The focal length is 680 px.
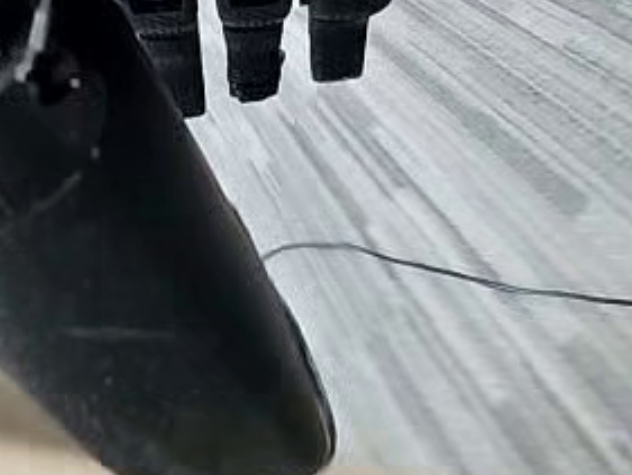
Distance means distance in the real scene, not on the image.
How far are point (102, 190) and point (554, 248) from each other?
92.1cm

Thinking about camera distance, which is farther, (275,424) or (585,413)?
(585,413)

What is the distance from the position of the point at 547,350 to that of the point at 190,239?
90.0cm

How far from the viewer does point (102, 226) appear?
5.8cm

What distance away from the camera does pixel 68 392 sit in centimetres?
6.8

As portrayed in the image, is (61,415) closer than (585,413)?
Yes

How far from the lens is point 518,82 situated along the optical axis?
3.201ft

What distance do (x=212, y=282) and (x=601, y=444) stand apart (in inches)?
34.16

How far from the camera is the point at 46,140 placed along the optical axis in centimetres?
5.2

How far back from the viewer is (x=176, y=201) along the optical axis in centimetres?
6.3

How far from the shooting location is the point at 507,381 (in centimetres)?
93.3

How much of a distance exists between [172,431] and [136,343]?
0.51 inches

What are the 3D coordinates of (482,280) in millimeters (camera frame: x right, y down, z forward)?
(208, 51, 967)

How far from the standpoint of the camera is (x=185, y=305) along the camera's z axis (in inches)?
2.62

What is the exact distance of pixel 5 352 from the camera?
6.4 cm

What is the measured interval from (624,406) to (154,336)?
86.0 centimetres

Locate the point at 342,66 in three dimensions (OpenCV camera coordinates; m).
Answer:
(0.006, -0.040, 0.159)

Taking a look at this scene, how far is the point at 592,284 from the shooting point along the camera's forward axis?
2.930 ft

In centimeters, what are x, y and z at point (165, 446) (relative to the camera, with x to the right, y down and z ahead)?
(-1.7, 2.3, 7.5)

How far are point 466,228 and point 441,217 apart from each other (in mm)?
36
